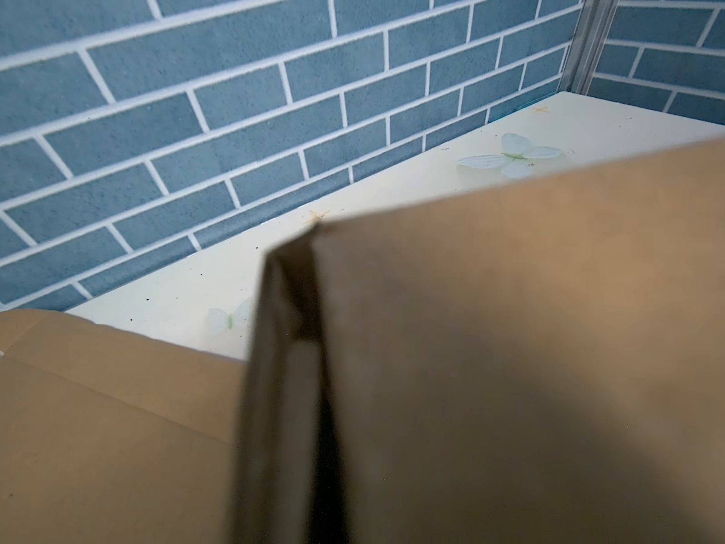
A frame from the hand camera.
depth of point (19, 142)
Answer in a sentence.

Seen from the camera, point (19, 142) lies at a depth of 24.7 cm.

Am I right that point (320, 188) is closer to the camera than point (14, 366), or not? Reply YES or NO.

NO

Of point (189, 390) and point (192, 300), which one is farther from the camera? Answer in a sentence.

Comparing how far point (192, 300) and point (189, 390) are from the camera, the farther is point (192, 300).

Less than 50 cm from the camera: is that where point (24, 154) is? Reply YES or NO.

YES

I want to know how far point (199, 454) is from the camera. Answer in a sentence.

The distance between the camera and point (199, 454) comes out to 18.0 cm.

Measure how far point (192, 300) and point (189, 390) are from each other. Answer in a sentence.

A string stretched from point (192, 300) to point (189, 390) would measure 9.4 cm.

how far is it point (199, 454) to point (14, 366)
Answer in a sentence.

Measured point to point, point (199, 454) and point (14, 366) are 21.2 cm apart.

